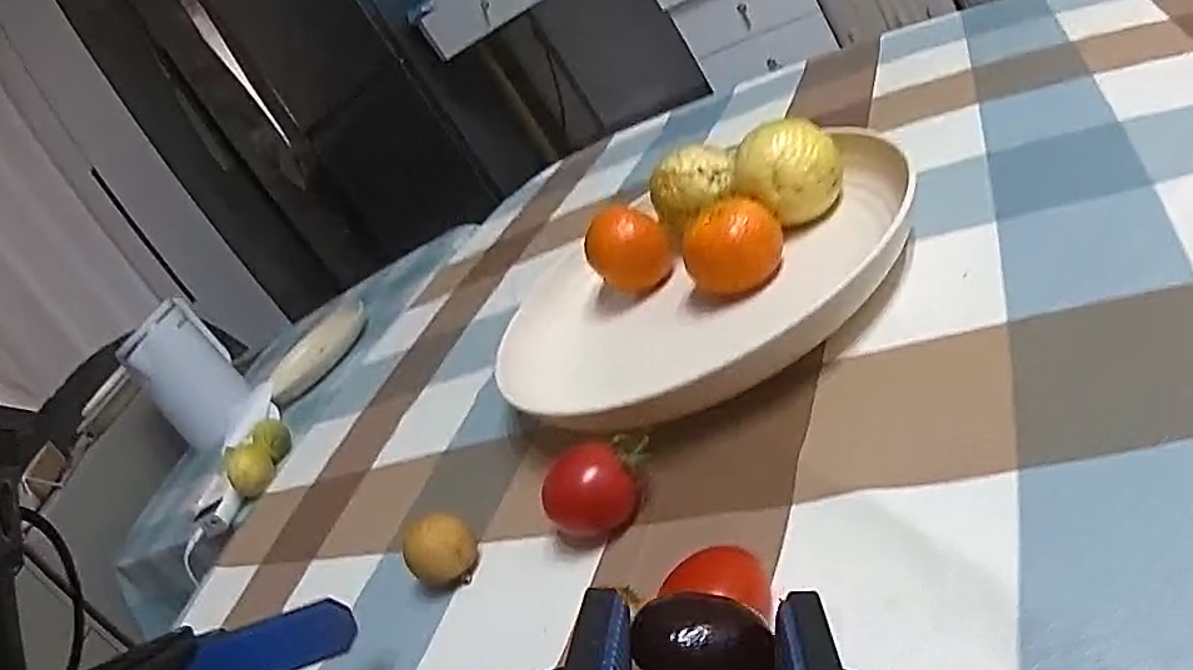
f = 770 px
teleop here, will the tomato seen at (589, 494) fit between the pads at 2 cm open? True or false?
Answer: False.
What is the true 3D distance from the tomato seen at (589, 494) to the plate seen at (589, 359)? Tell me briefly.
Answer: 11.9 cm or so.
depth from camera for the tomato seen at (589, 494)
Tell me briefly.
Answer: 23.7 cm.
